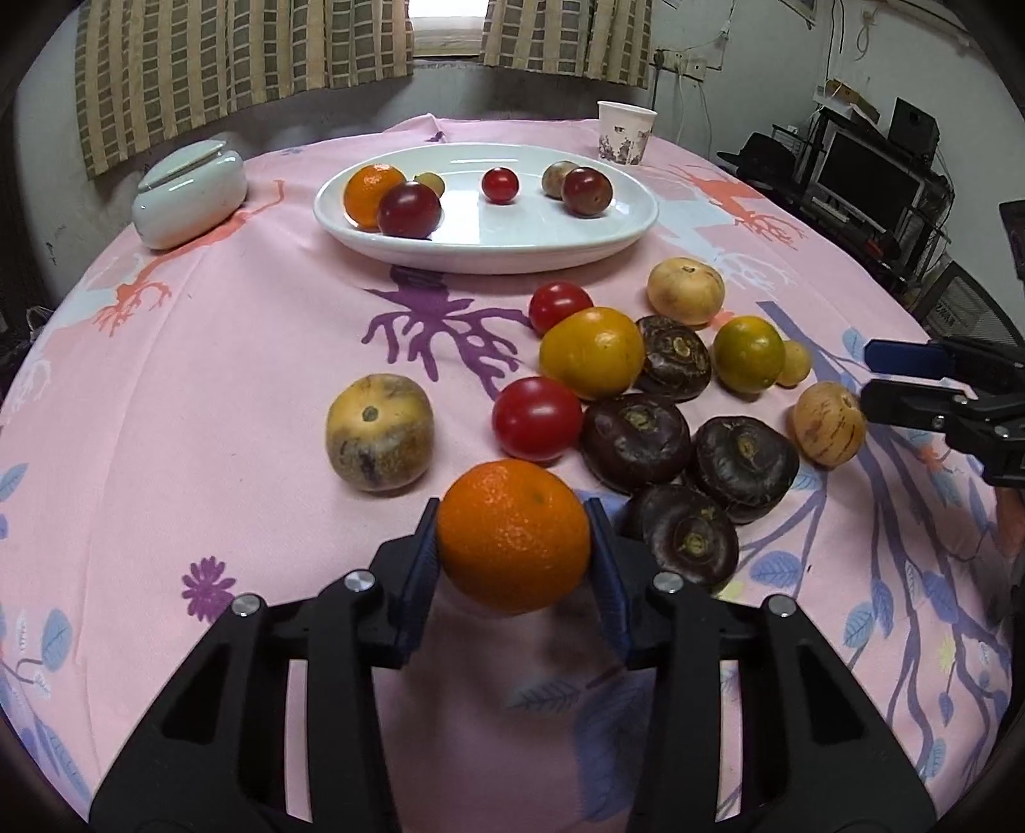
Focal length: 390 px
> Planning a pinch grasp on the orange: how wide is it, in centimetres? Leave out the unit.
4.0
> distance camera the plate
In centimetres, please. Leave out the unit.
17.6
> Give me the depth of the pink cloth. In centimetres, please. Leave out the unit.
16.2
